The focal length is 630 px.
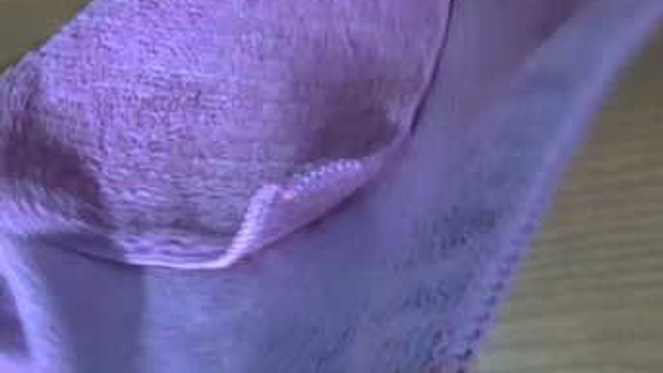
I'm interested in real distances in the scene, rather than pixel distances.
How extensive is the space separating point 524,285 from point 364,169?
0.234ft

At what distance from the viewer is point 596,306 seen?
21.7 centimetres

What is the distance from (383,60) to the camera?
0.21 meters

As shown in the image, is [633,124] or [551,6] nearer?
[551,6]

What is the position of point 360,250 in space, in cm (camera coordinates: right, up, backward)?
(1.0, -2.1, -20.5)

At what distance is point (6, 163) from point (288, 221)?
0.10m

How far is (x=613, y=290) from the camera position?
216 mm

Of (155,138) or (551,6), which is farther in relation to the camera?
(155,138)

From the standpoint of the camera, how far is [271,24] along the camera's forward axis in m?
0.21

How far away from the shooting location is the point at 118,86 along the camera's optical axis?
0.22 meters

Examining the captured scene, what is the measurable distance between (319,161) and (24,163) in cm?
10.0

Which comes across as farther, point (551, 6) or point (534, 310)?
point (534, 310)

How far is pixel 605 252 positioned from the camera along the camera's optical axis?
21.5 cm

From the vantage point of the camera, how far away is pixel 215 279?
22.0 centimetres

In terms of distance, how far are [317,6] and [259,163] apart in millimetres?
56

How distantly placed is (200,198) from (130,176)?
2.5 centimetres

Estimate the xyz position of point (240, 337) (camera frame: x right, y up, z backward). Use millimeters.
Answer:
(-31, -52, -216)

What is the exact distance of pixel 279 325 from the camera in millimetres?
212

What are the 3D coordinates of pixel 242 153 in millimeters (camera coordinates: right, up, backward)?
(-30, 11, -218)

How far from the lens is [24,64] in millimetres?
228
